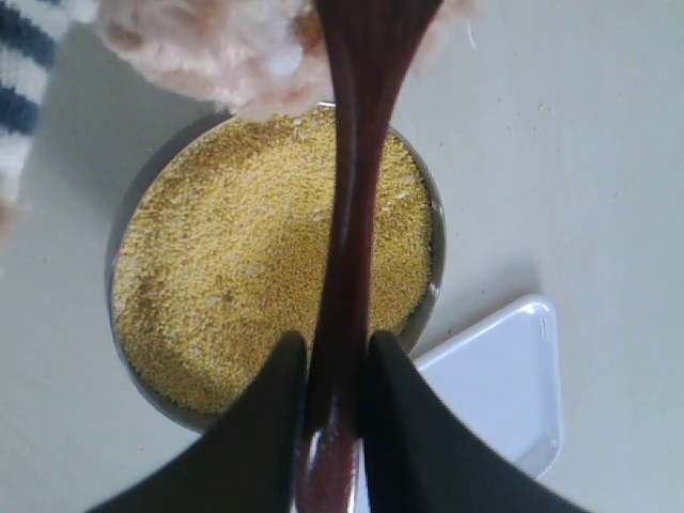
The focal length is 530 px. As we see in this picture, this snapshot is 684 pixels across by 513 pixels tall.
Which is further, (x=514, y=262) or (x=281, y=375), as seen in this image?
(x=514, y=262)

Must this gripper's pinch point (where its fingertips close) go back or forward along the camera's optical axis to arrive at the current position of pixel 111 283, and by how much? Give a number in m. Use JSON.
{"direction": "forward", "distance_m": 0.071}

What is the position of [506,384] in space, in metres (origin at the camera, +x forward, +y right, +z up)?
(0.429, 0.135, -0.122)

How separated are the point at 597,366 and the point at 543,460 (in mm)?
100

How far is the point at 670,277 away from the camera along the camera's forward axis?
0.51 metres

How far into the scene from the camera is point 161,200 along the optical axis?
0.19m

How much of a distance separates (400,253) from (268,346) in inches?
2.97

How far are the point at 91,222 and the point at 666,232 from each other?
47.5 cm

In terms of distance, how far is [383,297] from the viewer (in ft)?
0.85

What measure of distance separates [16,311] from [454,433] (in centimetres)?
22.6

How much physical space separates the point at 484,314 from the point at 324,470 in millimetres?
313

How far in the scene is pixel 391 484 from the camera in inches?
3.14

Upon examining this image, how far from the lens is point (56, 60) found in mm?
217

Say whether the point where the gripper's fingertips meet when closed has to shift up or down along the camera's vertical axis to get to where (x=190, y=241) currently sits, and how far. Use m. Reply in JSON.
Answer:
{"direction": "up", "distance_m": 0.029}

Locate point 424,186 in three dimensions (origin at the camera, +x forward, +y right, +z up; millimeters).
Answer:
(244, 39, 22)

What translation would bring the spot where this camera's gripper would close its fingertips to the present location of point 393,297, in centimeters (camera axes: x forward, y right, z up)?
(13.9, 2.7, 0.0)

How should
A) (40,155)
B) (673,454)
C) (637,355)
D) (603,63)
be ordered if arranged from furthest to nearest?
(673,454)
(637,355)
(603,63)
(40,155)

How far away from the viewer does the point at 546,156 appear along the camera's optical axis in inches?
14.86

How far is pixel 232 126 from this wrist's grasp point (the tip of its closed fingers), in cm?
11.1

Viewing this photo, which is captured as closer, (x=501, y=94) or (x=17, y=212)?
(x=17, y=212)

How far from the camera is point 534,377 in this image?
44.4 centimetres

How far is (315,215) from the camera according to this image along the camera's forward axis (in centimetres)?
24.1

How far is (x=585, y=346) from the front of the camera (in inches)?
18.61

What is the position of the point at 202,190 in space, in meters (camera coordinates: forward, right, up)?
(0.196, -0.051, 0.016)

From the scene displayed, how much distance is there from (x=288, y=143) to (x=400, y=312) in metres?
0.10

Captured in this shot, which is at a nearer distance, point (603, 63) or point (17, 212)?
point (17, 212)

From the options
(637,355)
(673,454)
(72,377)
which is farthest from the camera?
(673,454)
